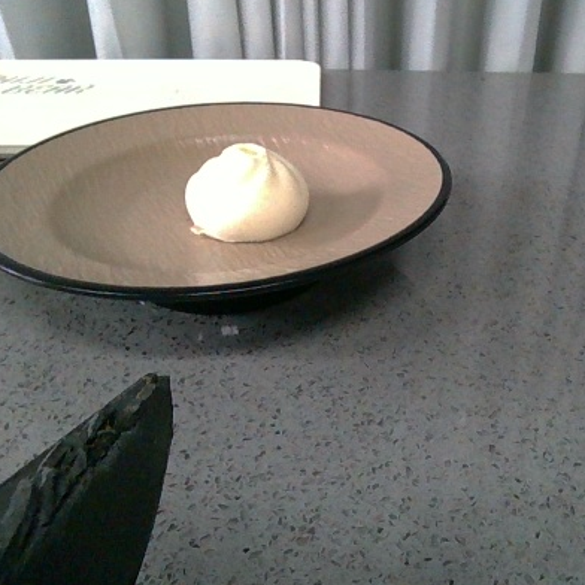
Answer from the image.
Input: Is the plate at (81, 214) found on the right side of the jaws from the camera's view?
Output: no
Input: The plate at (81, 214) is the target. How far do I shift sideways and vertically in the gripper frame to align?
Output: left by 5.5 in / down by 2.2 in
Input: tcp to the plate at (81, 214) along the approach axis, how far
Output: around 7.3 in
